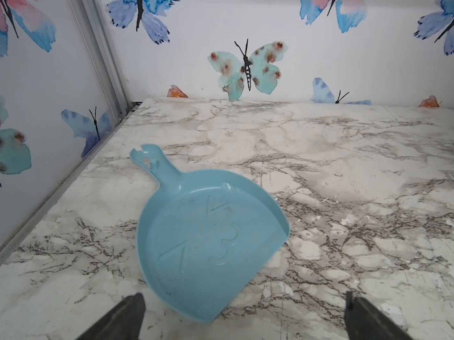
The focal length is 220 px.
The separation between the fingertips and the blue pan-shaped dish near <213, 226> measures 13.8 centimetres.
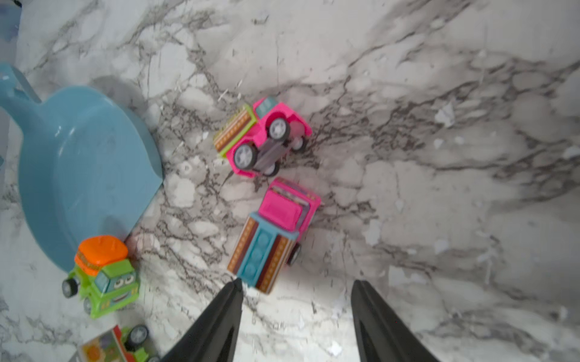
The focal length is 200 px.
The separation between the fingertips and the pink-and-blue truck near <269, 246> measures 2.5 centimetres.
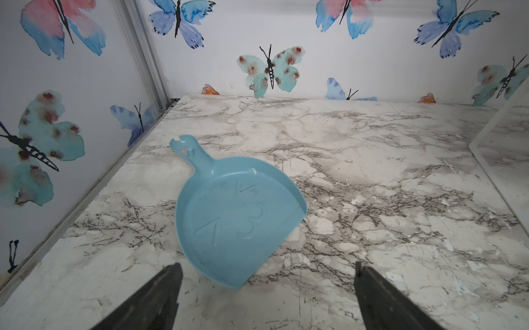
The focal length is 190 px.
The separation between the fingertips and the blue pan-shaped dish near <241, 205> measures 13.7 centimetres.
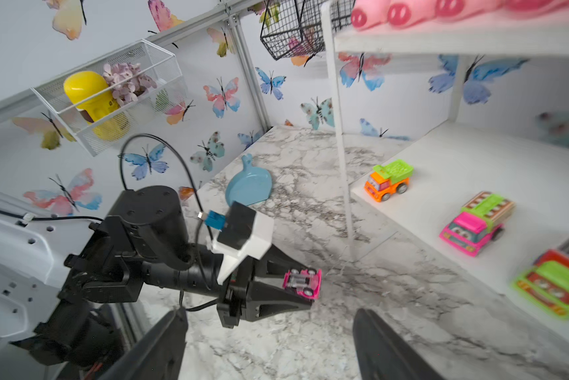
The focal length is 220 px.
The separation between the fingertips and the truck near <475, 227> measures 20.6 centimetres.
